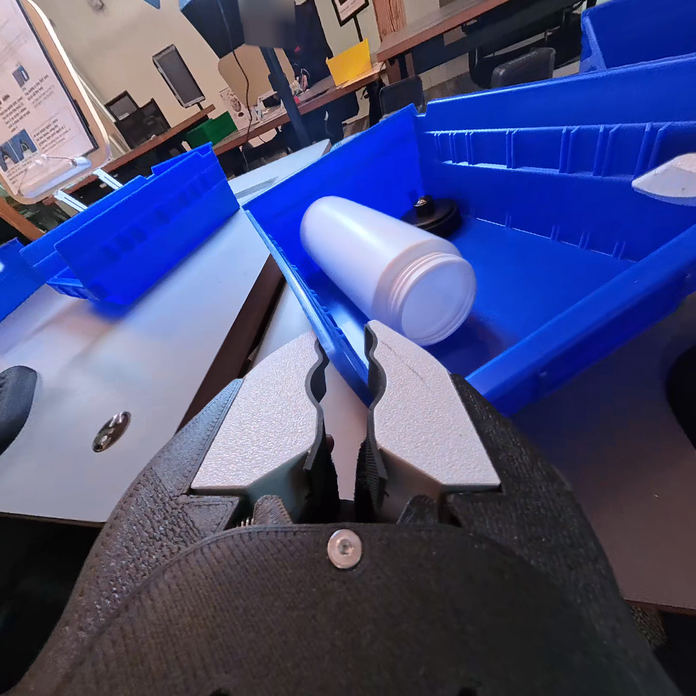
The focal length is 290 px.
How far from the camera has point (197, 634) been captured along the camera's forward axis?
41mm

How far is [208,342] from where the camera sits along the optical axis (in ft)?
0.912

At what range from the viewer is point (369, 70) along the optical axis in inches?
55.27

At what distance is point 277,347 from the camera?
11.71 inches

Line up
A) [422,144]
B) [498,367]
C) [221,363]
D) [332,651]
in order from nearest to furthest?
[332,651] < [498,367] < [221,363] < [422,144]

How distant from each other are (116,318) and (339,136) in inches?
76.50

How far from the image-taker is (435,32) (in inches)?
48.78

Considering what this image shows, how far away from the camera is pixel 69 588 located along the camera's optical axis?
0.287 m

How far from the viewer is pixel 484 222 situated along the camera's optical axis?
28.8 cm

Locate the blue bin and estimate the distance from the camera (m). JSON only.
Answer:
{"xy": [564, 339], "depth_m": 0.115}

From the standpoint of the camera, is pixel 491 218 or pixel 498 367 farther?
pixel 491 218

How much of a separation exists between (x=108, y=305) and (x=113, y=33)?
5440mm

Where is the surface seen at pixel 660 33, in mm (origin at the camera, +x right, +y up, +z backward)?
(329, 331, -308)

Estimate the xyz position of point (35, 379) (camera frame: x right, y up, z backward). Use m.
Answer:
(-0.392, -0.039, -0.366)

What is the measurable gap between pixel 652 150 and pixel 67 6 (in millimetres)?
6155

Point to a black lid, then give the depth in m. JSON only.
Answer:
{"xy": [433, 218], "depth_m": 0.292}

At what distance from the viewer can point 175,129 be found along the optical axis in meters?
1.768

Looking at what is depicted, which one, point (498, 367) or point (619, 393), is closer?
point (498, 367)

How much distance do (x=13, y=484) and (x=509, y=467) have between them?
0.374m
